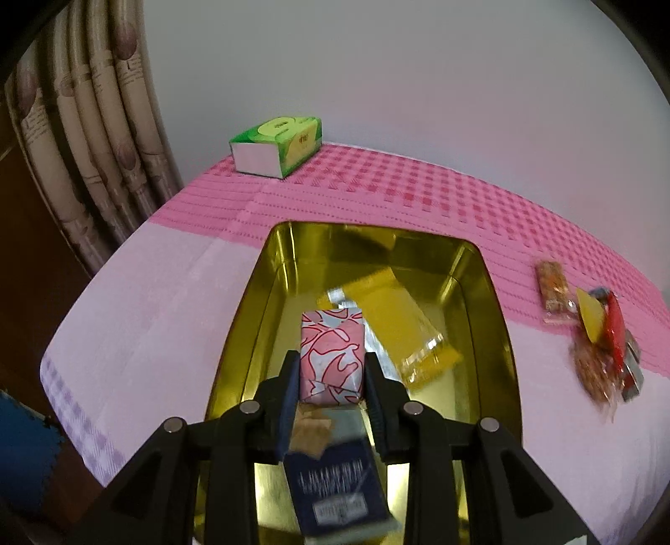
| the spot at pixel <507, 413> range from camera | 4.6 in |
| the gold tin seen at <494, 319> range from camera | 6.1 in |
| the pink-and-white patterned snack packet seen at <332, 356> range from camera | 4.3 in |
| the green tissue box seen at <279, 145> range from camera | 12.0 in |
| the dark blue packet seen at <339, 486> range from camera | 4.5 in |
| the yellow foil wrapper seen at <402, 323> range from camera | 6.9 in |
